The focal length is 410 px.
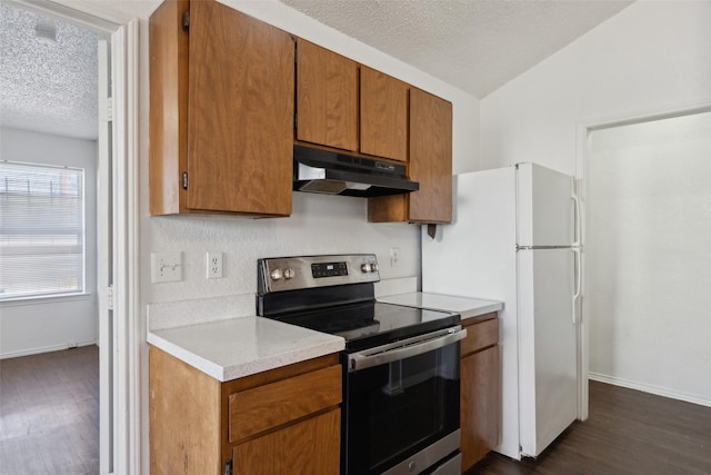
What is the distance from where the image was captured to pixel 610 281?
11.7 feet

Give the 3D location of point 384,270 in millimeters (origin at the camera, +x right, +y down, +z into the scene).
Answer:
(182, 206, 2553)

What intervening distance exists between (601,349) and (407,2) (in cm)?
320

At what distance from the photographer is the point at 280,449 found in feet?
4.14

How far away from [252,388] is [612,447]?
2.35m

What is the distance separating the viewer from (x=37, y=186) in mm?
4469

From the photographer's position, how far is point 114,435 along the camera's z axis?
1608mm

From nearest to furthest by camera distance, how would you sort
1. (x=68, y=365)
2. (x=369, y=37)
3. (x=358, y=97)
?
(x=358, y=97)
(x=369, y=37)
(x=68, y=365)

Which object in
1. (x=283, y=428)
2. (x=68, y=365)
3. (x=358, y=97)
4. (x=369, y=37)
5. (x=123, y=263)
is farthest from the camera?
(x=68, y=365)

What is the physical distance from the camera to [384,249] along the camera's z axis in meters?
2.55

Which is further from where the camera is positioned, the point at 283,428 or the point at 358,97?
the point at 358,97

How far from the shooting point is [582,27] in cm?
280

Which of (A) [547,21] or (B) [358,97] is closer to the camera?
(B) [358,97]

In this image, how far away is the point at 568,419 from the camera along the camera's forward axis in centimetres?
263

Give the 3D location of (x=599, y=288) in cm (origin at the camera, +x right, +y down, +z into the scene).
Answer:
(214, 45, 362)

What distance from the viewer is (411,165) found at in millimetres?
2236

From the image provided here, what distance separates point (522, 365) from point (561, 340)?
443 millimetres

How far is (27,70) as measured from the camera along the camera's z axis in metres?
2.78

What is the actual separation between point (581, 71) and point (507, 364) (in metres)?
2.09

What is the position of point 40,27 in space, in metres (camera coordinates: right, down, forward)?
(-1.69, -1.12, 2.21)

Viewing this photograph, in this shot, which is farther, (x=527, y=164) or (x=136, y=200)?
(x=527, y=164)

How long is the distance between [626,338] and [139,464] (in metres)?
3.61

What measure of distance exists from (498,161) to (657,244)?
1.45 m
